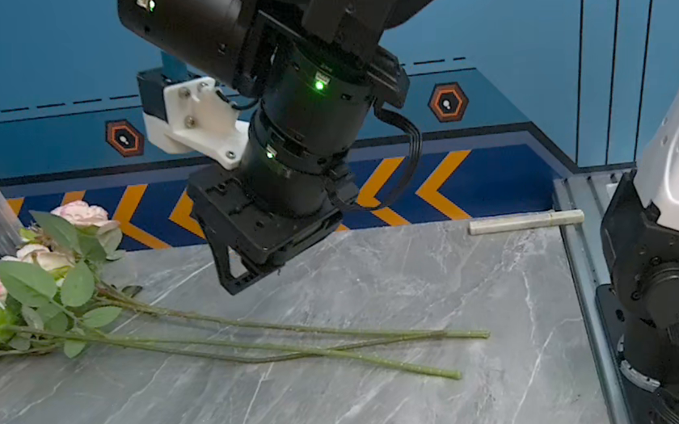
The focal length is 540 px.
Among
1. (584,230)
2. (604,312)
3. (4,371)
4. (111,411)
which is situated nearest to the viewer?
(604,312)

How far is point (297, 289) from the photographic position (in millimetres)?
599

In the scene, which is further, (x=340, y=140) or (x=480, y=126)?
(x=480, y=126)

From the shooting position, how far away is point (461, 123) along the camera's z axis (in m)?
0.658

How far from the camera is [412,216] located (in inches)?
28.82

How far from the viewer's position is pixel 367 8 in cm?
26.7

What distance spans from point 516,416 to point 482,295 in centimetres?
14.5

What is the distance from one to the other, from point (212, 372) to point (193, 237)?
316mm

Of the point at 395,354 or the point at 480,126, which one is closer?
the point at 395,354

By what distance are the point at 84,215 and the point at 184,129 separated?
1.213ft

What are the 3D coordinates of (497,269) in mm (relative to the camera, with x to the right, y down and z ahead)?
(165, 55, 546)

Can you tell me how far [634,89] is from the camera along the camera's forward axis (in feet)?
1.953

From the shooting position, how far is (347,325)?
0.530 meters

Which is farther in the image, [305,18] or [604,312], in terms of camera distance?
[604,312]

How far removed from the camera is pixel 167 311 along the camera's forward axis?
1.994 ft

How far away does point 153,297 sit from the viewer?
25.56 inches

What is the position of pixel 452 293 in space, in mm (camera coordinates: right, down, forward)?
(113, 76, 531)

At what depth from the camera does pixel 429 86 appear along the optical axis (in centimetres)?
64.6

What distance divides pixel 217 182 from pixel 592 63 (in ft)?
1.449

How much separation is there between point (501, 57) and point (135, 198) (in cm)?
49.3

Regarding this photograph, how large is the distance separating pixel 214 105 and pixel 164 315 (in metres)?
0.274

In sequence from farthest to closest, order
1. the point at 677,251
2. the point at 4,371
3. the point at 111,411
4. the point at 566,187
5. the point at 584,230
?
the point at 566,187, the point at 4,371, the point at 584,230, the point at 111,411, the point at 677,251

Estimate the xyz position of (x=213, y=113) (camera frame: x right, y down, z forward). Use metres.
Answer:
(-0.080, -0.059, 0.420)
